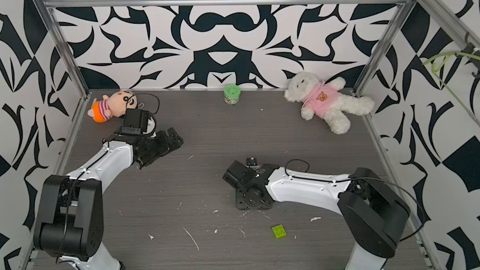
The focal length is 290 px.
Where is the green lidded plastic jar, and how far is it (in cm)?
(232, 91), 115.5 cm
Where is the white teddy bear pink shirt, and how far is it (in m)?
(323, 100), 1.089 m
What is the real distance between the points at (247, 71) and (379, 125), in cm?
56.6
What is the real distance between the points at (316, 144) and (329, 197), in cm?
57.4
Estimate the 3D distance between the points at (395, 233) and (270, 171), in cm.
26.0
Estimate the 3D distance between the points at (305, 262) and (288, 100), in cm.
61.0
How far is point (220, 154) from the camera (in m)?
1.033
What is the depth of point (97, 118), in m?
1.077
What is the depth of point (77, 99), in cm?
125.1
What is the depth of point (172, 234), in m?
0.856
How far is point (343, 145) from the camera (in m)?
1.042
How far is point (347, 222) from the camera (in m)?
0.484
